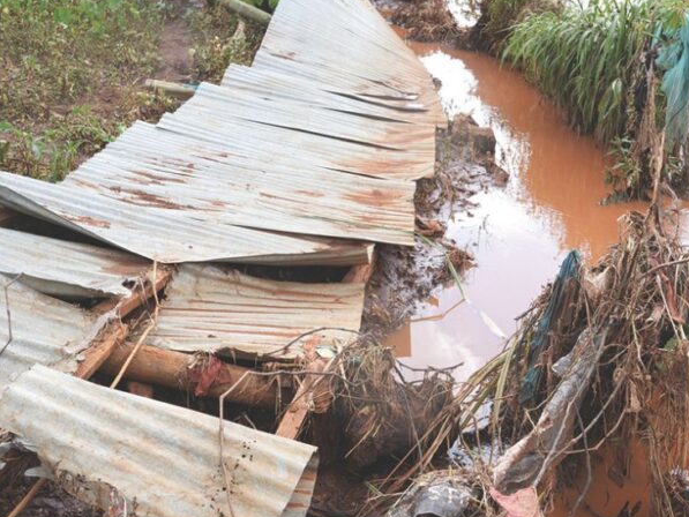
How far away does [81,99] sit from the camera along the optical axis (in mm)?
6669

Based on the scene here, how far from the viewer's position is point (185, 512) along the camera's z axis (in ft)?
9.03

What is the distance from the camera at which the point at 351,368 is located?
11.1ft

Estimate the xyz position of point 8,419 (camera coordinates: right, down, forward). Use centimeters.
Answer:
(-116, 56, 290)

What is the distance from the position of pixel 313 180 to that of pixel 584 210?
2724mm

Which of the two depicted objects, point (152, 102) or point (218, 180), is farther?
point (152, 102)

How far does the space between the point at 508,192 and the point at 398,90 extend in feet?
4.32

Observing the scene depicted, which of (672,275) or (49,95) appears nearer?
(672,275)

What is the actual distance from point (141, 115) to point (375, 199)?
2497 mm

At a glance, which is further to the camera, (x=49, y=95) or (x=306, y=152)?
(x=49, y=95)

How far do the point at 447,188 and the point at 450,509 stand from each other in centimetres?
468

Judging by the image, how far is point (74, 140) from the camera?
580 cm

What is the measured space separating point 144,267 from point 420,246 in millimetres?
2341

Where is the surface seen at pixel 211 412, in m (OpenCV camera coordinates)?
(-0.59, 0.69, 3.67)

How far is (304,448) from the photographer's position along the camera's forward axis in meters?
2.86

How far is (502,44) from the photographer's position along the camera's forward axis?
34.3 ft

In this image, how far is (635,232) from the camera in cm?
319

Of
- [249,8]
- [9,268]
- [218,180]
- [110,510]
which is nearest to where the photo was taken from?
[110,510]

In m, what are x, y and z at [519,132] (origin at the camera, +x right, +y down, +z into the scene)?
(1.86, -1.34, 8.42)

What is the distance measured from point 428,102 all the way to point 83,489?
16.4ft

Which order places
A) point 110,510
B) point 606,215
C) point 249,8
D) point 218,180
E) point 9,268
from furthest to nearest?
point 249,8, point 606,215, point 218,180, point 9,268, point 110,510

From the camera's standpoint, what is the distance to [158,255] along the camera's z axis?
3.91 metres

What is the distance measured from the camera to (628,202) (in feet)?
21.3
